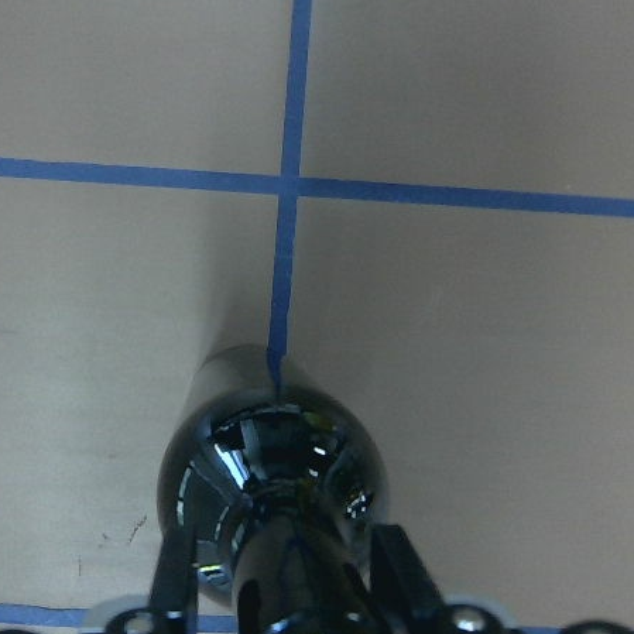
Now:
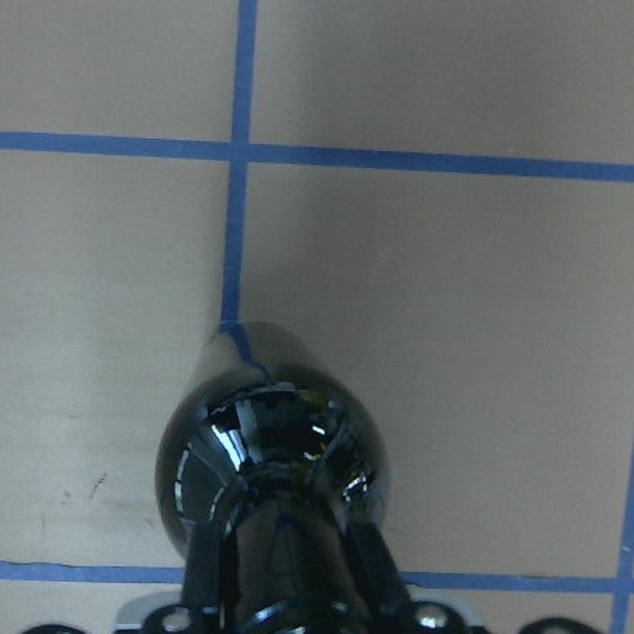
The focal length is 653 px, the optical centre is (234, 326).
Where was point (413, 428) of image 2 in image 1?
[463, 471]
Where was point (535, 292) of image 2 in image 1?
[591, 333]
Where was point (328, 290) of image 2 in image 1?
[378, 328]
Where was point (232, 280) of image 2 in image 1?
[279, 317]
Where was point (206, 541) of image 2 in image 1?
on the gripper
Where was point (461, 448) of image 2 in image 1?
[513, 492]
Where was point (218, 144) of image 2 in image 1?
[266, 177]
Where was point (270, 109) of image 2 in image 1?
[322, 142]
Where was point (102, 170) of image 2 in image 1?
[148, 202]
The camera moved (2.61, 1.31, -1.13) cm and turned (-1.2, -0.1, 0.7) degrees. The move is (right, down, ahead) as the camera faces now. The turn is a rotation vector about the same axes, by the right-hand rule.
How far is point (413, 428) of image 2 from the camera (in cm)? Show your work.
In image 1: (463, 471)
Lens distortion: small
Corrected for the turn = (463, 471) rotated by (1.2, 0.1, -0.7) degrees = (465, 454)
Disparity in x = 465 − 413 = 52 px
Pixels from centre = 465 − 234 = 231 px
Depth = (focal length × move right − pixels from centre × move ahead) ÷ disparity = (653 × 2.61 − 231 × (-1.13)) ÷ 52 = (1704.33 − (-261.03)) ÷ 52 = 1965.36 ÷ 52 = 37.8 cm
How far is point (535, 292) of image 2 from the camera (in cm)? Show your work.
In image 1: (591, 333)
Lens distortion: small
Corrected for the turn = (591, 333) rotated by (1.2, 0.1, -0.7) degrees = (592, 315)
Disparity in x = 592 − 535 = 57 px
Pixels from centre = 592 − 234 = 358 px
Depth = (focal length × move right − pixels from centre × move ahead) ÷ disparity = (653 × 2.61 − 358 × (-1.13)) ÷ 57 = (1704.33 − (-404.54)) ÷ 57 = 2108.87 ÷ 57 = 37.0 cm
